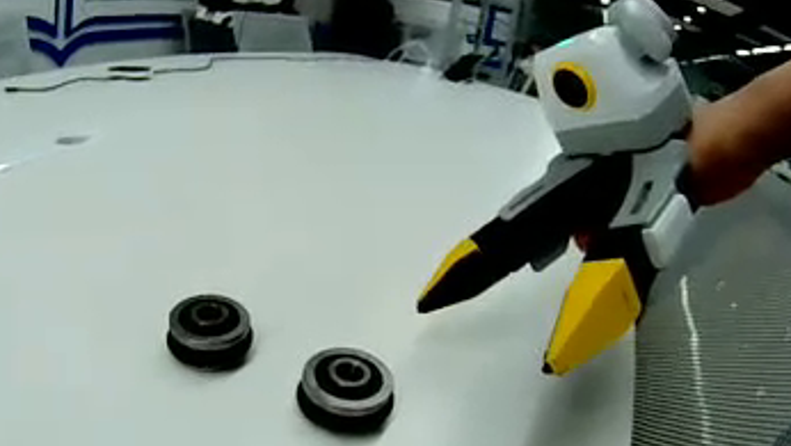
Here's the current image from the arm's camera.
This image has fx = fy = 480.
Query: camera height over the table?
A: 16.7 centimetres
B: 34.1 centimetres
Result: A
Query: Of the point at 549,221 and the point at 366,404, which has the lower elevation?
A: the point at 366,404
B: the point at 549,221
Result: A
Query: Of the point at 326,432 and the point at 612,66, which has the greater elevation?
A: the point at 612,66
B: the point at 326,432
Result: A
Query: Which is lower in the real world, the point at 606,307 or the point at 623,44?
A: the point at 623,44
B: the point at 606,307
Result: B
